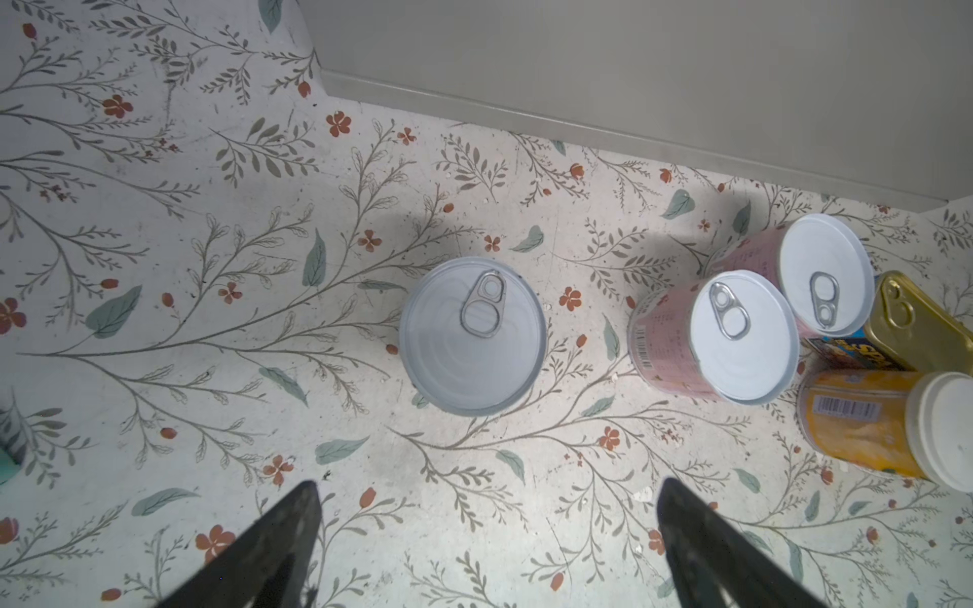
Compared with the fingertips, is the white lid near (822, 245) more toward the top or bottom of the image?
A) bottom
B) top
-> B
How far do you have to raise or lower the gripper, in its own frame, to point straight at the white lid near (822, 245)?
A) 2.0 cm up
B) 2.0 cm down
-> A
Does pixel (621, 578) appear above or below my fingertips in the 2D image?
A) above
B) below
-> B
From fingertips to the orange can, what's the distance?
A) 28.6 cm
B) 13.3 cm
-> A
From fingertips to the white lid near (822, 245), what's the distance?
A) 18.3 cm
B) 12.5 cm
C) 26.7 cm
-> C
